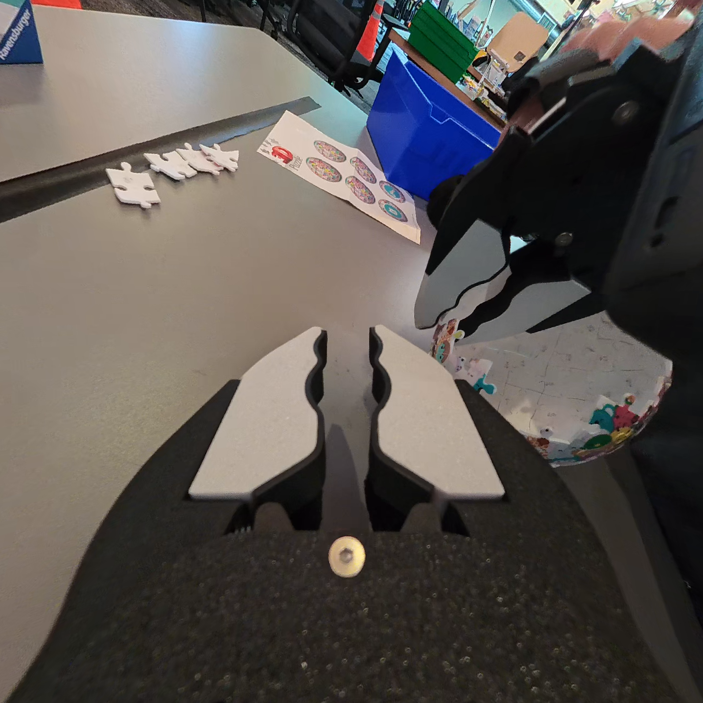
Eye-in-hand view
Give the range difference of the spot at column 151, row 197 relative to the spot at column 433, row 273. (Unit: centimetres)
approx. 3.9 centimeters
the spot at column 205, row 108 or the grey tabletop at column 190, row 285 nearer to camera
the grey tabletop at column 190, row 285
Is the spot at column 308, row 179 nearer to the camera than the spot at column 631, row 171, or the other way round?
the spot at column 631, row 171
Can you see whether the spot at column 235, row 50 or the spot at column 349, row 656 is farther from the camera?
the spot at column 235, row 50
Between the grey tabletop at column 190, row 285 and the spot at column 151, row 197, how far is it (centimetres)?
approx. 7.5 centimeters
Between the spot at column 349, row 656 and the spot at column 308, row 179, what's the distance (centimetres)?
approx. 37.0 centimeters
